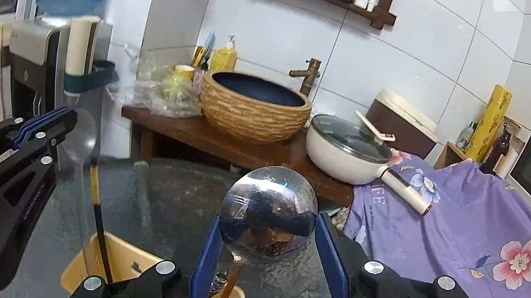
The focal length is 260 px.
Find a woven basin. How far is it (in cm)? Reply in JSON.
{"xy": [255, 109], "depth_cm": 70.4}
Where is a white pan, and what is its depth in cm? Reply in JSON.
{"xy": [340, 148], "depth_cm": 68.1}
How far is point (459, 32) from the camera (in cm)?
81.1
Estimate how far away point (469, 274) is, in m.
0.480
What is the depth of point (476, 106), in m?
0.917
